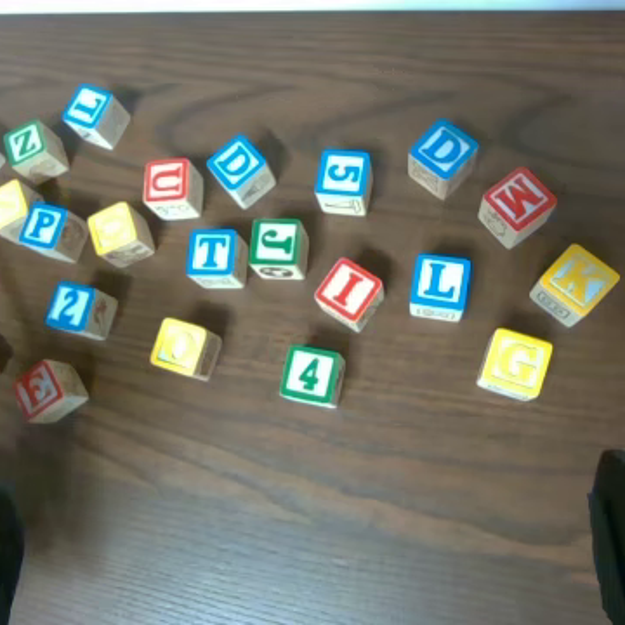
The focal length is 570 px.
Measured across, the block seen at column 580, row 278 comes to 30 millimetres.
